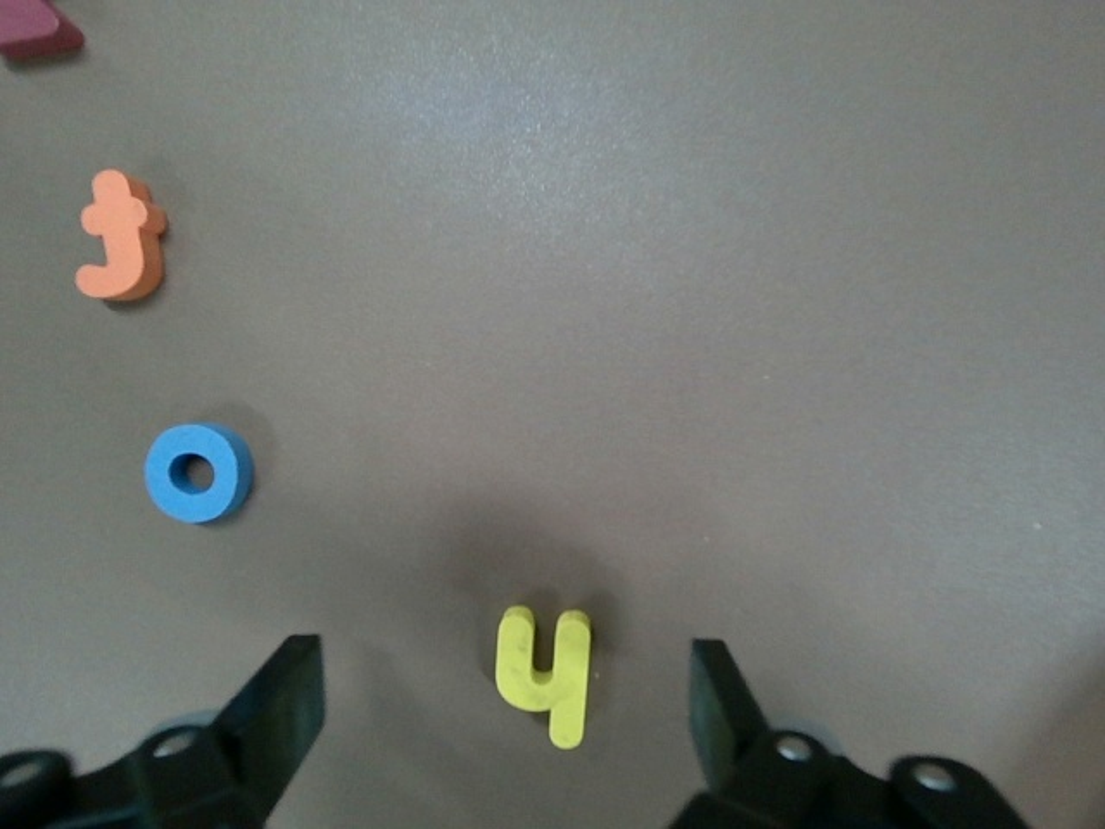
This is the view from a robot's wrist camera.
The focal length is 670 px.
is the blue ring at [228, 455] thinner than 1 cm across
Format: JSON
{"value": false}
